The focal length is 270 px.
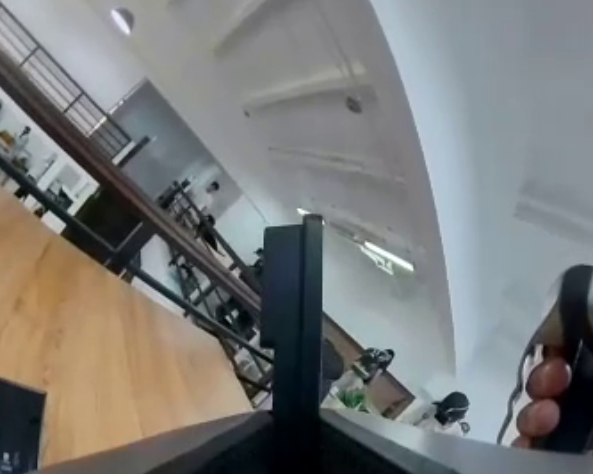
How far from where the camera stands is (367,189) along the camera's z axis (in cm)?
461.5

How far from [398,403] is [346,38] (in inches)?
204.93

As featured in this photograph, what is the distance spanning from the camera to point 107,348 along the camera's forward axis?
473 millimetres

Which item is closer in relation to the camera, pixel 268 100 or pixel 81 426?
pixel 81 426

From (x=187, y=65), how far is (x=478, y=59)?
5.696 meters

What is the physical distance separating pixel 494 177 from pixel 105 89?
262.32 inches

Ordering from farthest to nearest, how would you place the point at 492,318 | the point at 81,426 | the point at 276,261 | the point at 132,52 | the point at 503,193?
1. the point at 132,52
2. the point at 492,318
3. the point at 503,193
4. the point at 81,426
5. the point at 276,261

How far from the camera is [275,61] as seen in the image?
428.0 cm

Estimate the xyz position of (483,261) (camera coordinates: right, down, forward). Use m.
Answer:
(1.876, 0.189, 2.377)

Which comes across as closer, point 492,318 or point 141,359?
point 141,359

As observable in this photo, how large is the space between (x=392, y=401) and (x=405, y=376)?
0.522 metres

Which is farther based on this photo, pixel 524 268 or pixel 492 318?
pixel 492 318

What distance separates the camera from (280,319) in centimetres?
9.4

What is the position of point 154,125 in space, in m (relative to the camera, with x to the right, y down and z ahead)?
(-3.065, -2.506, 5.399)

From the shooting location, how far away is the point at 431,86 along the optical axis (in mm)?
1256

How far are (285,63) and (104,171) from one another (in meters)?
4.313

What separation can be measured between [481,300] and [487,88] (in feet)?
7.634

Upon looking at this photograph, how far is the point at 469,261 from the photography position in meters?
2.157

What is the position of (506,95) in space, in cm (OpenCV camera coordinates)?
(156.4, -113.0, 166.2)

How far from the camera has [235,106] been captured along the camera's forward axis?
6034 millimetres

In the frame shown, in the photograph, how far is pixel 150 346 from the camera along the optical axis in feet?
2.040

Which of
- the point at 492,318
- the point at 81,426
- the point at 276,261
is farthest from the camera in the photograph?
the point at 492,318

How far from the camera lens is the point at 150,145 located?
5.498 metres
